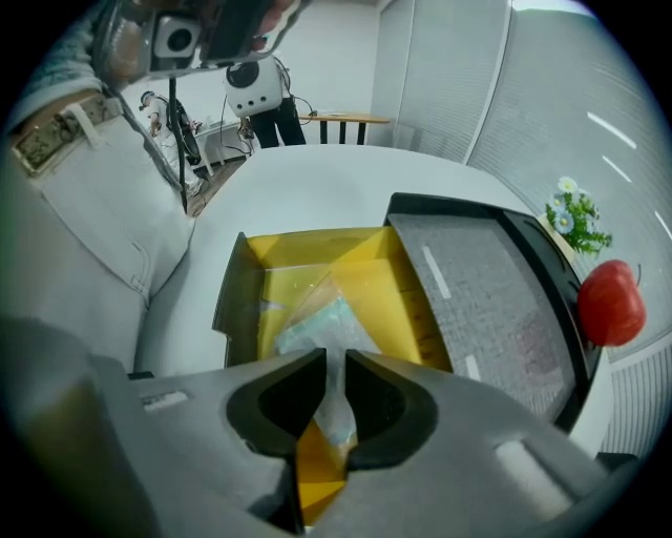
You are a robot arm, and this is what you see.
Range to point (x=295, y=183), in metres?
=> 0.271
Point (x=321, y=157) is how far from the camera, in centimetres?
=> 36.1
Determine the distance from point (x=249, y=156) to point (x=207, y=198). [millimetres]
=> 981
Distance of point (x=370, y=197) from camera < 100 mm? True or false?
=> False.
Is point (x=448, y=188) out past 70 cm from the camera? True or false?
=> False.
